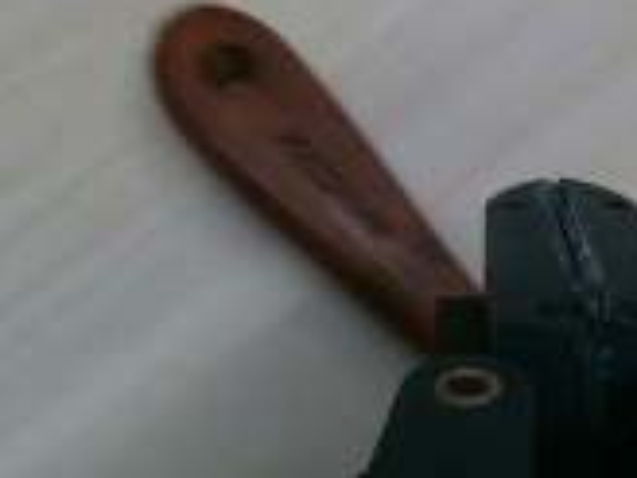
closer one (pixel (468, 347), pixel (289, 68)) ... pixel (468, 347)
distance to pixel (40, 169) minus distance to pixel (611, 328) ... 0.083m
pixel (541, 157) depth (from camera) ... 0.148m
viewer distance to pixel (460, 126) ... 0.152m
